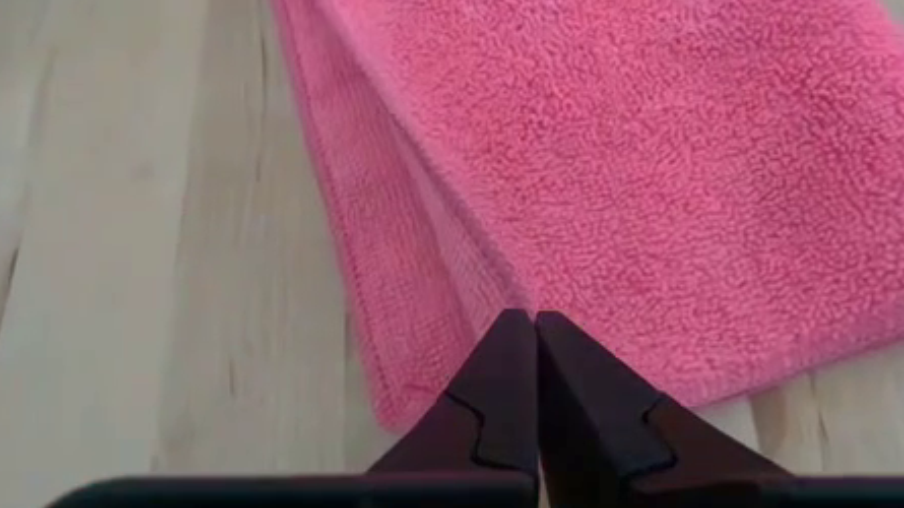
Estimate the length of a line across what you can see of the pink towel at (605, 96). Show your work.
Real size ≈ 15.4 cm
Opposite edges: (315, 167), (893, 26)
Size in pixels = √((893 − 315)² + (167 − 26)²) = 595 px
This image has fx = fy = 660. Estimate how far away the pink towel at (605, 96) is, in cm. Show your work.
Depth = focal length × real size / size in pixels = 660 × 15.4 / 595 = 17.1 cm
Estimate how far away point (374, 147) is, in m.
0.179
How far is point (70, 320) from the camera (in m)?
0.168
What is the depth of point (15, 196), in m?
0.186
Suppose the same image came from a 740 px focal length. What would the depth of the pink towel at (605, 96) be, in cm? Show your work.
Depth = focal length × real size / size in pixels = 740 × 15.4 / 595 = 19.2 cm
